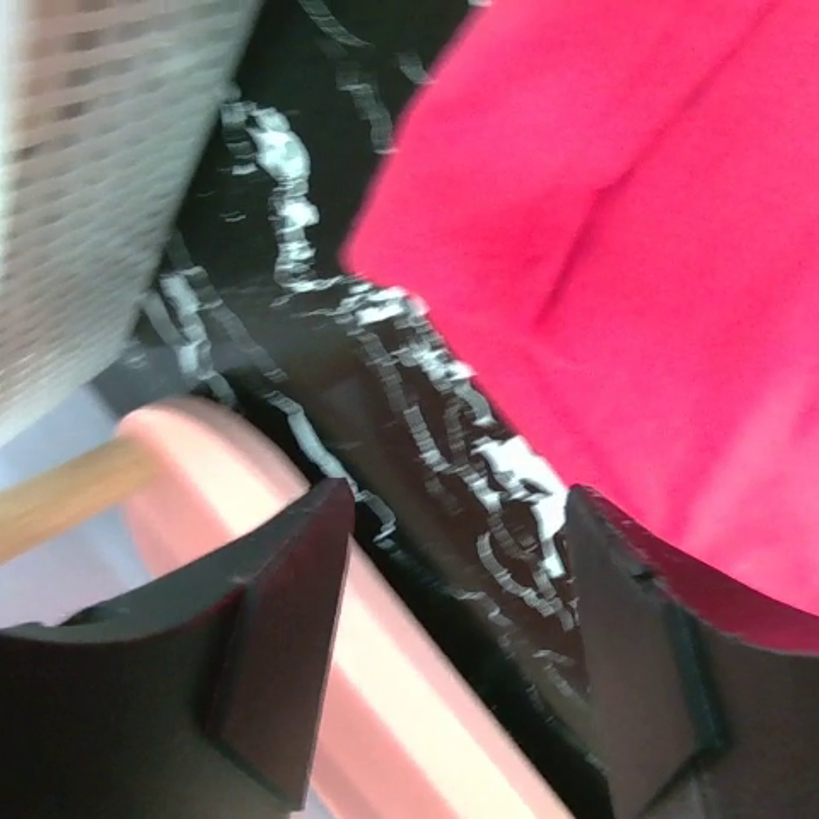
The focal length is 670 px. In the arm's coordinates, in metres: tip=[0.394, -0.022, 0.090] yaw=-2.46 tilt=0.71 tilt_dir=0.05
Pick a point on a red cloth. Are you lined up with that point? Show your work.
Red cloth: at (700, 229)
Spot straight below the gripper: (599, 388)
Offset right in the image ≈ 0.024 m
Offset up in the image ≈ 0.052 m
Image right, in the arm's axes = (cos(yaw), sin(yaw)) = (cos(-2.46), sin(-2.46)) = (-0.777, -0.630)
Image up, in the arm's axes = (-sin(yaw), cos(yaw)) = (0.630, -0.777)
Move = offset right × image right + offset up × image up = 0.024 × (-0.777, -0.630) + 0.052 × (0.630, -0.777) = (0.014, -0.056) m
New position = tip + move = (0.394, -0.022) + (0.014, -0.056) = (0.408, -0.078) m
Length of the move = √(0.014² + (-0.056)²) = 0.058 m
Lined up (within 0.02 m)? 0.058 ≥ 0.02, so no
